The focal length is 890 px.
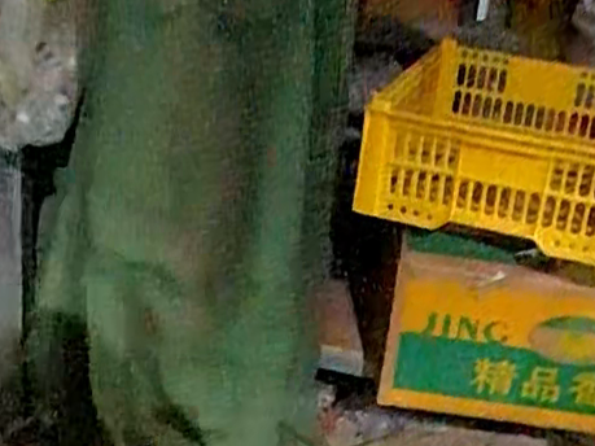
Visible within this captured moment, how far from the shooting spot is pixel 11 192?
3.889 ft

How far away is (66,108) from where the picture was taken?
1066mm

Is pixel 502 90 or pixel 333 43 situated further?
pixel 502 90

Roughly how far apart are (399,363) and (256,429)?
0.25 meters

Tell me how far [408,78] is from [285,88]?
0.594 ft

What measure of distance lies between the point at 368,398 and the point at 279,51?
1.960 feet

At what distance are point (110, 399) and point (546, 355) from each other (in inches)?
23.86

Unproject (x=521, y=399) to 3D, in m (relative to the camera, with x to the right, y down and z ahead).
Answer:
(0.289, 0.228, 1.146)

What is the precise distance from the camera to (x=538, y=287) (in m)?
1.06

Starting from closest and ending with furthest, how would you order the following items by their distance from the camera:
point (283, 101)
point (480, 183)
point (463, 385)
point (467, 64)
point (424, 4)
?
point (480, 183), point (463, 385), point (283, 101), point (467, 64), point (424, 4)

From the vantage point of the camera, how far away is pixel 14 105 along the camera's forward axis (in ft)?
3.62

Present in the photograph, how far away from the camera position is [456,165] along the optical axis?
3.565 ft

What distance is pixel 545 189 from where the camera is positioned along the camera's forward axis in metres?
1.00

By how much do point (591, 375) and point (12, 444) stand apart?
0.82 m

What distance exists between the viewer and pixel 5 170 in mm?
1173

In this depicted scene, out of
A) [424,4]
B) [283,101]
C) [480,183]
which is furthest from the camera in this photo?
[424,4]

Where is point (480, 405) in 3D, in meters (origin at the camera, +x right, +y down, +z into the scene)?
(0.241, 0.240, 1.171)

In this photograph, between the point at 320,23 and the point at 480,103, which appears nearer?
the point at 320,23

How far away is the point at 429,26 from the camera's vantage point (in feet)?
6.38

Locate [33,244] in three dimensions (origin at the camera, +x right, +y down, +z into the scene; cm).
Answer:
(-37.8, 3.1, 126.9)

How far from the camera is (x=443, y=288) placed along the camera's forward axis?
3.571 ft

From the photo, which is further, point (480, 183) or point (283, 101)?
point (283, 101)

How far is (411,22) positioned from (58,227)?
0.99m
